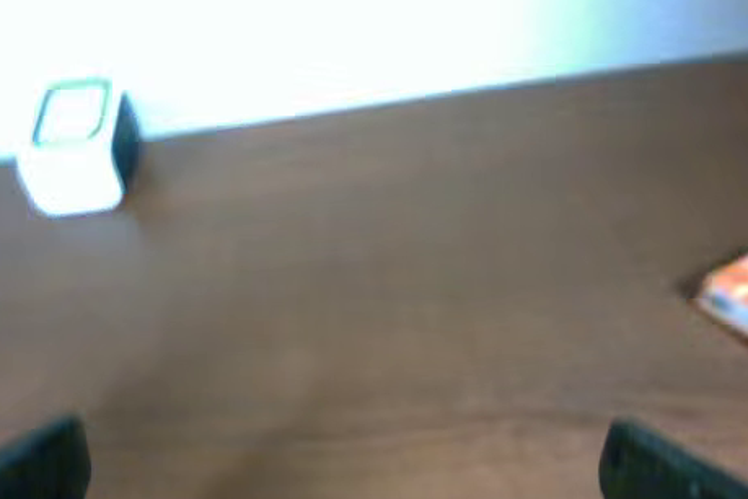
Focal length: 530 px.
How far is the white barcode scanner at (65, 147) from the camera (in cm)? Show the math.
Actual size ≈ 11.5 cm
Opposite edges: (18, 153), (138, 140)
Size in pixels = √((138 − 18)² + (153 − 140)²) = 121 px
Depth = focal length × actual size / size in pixels = 530 × 11.5 / 121 = 50.4 cm
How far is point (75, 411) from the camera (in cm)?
34.6
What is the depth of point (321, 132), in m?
0.584
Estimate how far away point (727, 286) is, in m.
0.324
